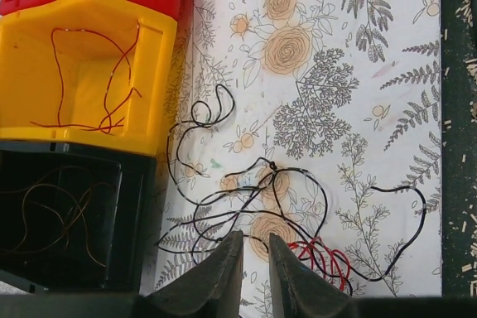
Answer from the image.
<question>Would you say the claw sits to the left of the yellow bin at (83, 137)?
(A) Yes
(B) No</question>
<answer>(B) No</answer>
<question>Does a 20 cm forward stroke of the gripper carry the fingertips past the yellow bin at (83, 137)?
(A) No
(B) Yes</question>
<answer>(B) Yes</answer>
<question>Is the black bin at (137, 215) more than 20 cm from the gripper's fingertips in a straight line?
(A) Yes
(B) No</question>
<answer>(B) No</answer>
<question>Which way does the yellow bin at (83, 137) have to go in the picture to reach the black bin at (137, 215)? Up or down?
(A) up
(B) down</question>
<answer>(B) down</answer>
